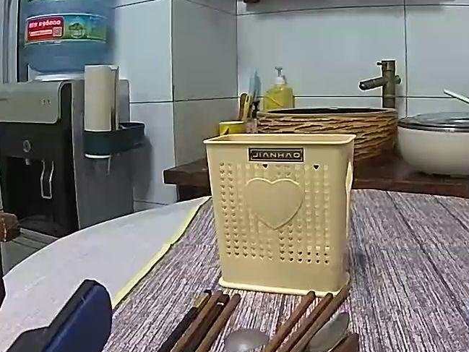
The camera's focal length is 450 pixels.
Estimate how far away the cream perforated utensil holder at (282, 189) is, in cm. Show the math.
Physical size ≈ 13.5 cm
Opposite edges: (214, 214), (348, 213)
Size in pixels = √((348 − 214)² + (214 − 213)²) = 134 px
Distance from the camera = focal length × physical size ÷ size in pixels = 450 × 13.5 ÷ 134 = 45.3 cm
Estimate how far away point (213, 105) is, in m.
1.429
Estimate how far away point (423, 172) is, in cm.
101.4
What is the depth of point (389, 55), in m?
1.394
